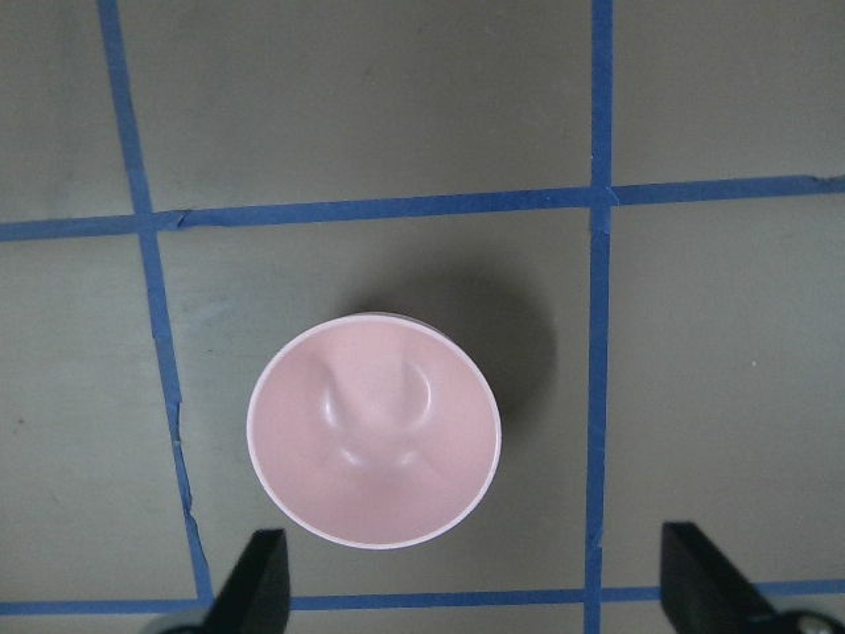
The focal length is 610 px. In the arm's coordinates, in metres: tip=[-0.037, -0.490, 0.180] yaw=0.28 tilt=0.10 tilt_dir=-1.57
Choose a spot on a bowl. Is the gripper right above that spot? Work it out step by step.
Bowl: at (374, 425)
Going straight down, the gripper lands at: (459, 374)
Gap right in the picture ≈ -0.047 m
Gap up in the picture ≈ -0.038 m
Picture right, in the arm's axes = (cos(yaw), sin(yaw)) = (cos(0.28), sin(0.28)) = (0.961, 0.276)
Picture up, in the arm's axes = (-sin(yaw), cos(yaw)) = (-0.276, 0.961)
Move = gap right × picture right + gap up × picture up = -0.047 × (0.961, 0.276) + (-0.038) × (-0.276, 0.961) = (-0.035, -0.049) m
Target = tip + move = (-0.037, -0.490) + (-0.035, -0.049) = (-0.072, -0.539) m
Distance to move = √((-0.035)² + (-0.049)²) = 0.060 m
Lined up (within 0.02 m)? 0.060 ≥ 0.02, so no
